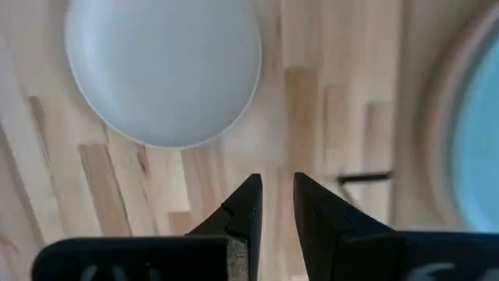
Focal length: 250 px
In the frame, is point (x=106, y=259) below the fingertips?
yes

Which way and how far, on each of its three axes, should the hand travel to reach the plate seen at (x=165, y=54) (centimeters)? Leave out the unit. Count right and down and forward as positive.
[-11.0, -4.8, 19.9]

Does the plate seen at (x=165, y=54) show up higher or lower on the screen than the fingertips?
higher

